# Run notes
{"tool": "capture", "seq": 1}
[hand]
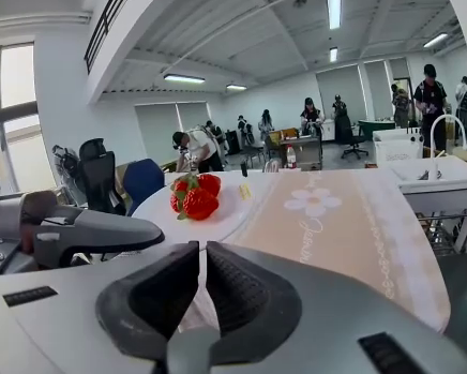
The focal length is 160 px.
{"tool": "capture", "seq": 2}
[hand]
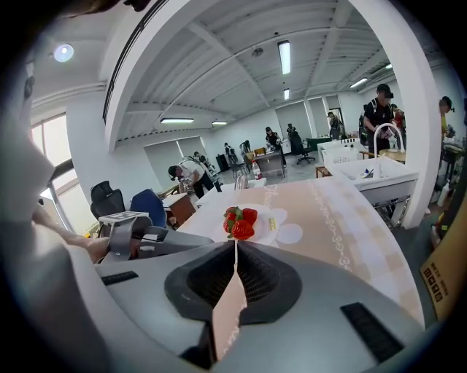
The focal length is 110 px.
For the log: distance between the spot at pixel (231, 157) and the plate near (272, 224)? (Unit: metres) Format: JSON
{"answer_m": 4.65}
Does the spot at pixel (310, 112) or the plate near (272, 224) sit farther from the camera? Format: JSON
{"answer": "spot at pixel (310, 112)"}
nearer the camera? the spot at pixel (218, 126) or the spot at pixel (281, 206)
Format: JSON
{"answer": "spot at pixel (281, 206)"}
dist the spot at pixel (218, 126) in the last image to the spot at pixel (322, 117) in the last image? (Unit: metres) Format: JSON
{"answer_m": 5.15}
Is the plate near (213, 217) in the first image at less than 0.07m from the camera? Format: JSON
{"answer": false}
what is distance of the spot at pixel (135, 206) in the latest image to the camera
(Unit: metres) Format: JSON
{"answer_m": 1.05}
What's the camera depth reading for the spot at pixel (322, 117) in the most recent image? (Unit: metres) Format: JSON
{"answer_m": 3.71}
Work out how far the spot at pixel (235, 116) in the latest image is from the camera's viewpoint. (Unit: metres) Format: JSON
{"answer_m": 4.49}
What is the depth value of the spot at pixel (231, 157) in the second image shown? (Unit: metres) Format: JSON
{"answer_m": 4.70}
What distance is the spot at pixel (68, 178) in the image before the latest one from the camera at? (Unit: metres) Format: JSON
{"answer_m": 1.78}
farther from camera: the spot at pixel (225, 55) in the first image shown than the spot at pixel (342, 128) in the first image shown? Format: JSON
{"answer": false}
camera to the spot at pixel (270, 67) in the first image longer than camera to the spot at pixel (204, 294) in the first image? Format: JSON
{"answer": true}
